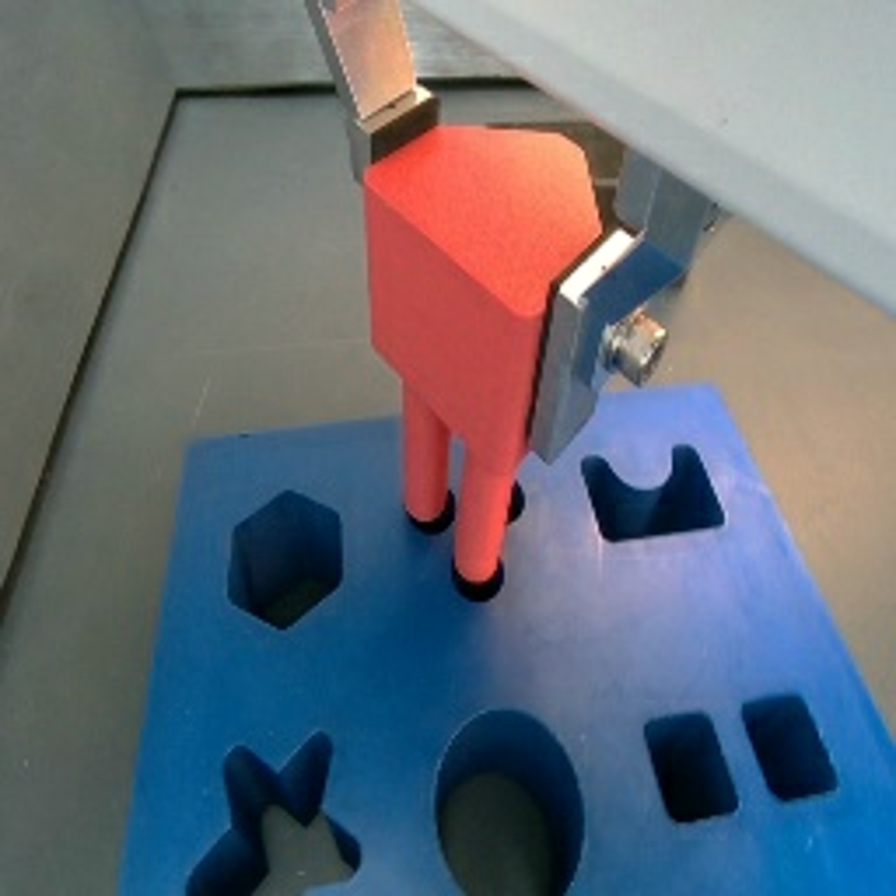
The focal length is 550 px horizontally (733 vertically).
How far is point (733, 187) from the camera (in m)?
0.067
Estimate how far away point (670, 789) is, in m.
0.191
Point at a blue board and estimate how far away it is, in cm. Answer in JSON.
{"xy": [659, 666], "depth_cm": 17.9}
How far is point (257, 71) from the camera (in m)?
0.472
